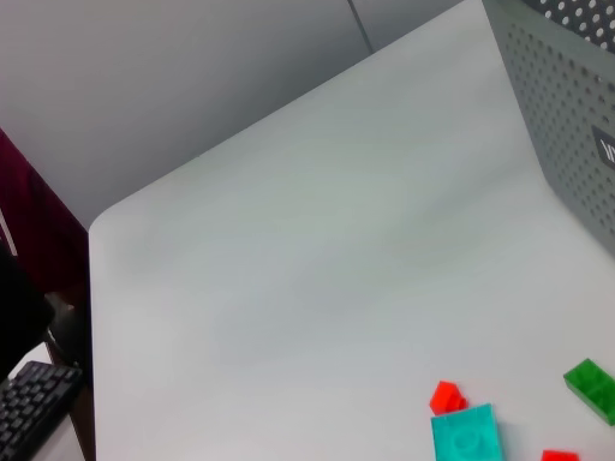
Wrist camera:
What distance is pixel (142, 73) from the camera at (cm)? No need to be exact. 76 centimeters
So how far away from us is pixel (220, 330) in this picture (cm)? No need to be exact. 52 centimeters
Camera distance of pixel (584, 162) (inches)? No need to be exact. 14 inches
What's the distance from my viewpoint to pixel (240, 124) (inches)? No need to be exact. 32 inches
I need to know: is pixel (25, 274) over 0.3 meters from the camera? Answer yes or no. yes
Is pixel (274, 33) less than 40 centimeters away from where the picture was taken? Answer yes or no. no
